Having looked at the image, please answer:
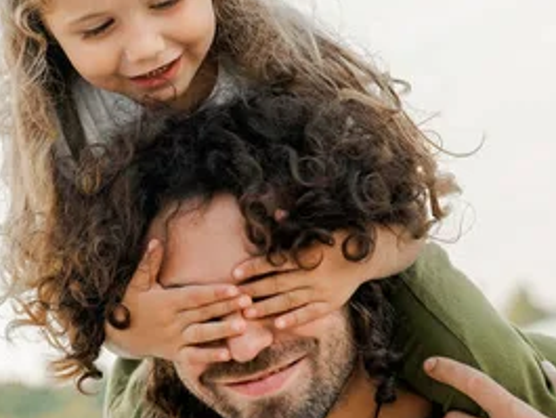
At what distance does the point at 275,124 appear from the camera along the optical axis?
7.81 feet

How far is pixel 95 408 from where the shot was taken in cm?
2563

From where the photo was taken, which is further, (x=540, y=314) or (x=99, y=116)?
(x=540, y=314)

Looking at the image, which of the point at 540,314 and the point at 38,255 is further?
the point at 540,314

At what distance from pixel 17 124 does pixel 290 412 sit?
80cm

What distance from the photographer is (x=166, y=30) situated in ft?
8.24

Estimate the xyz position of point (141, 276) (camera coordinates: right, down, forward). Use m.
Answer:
(-0.22, 0.11, 2.32)

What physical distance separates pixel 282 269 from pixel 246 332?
0.11 meters

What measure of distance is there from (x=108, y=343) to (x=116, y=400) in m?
0.27

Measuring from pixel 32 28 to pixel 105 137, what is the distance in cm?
33

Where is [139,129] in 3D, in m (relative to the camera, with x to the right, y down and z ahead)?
(-0.24, -0.14, 2.44)

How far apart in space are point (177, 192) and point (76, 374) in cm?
39

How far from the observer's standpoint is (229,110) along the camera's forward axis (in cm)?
244

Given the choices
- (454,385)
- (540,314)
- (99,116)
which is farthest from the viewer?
(540,314)

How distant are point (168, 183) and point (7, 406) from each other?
24.4m

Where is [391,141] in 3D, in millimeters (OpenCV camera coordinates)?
(189, -113, 2432)

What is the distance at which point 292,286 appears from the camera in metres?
2.22

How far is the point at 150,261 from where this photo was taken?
231cm

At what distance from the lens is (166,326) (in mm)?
2237

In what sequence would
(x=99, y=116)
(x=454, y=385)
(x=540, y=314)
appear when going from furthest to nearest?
(x=540, y=314) > (x=99, y=116) > (x=454, y=385)

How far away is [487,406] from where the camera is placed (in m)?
2.15

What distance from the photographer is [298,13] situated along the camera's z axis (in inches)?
108
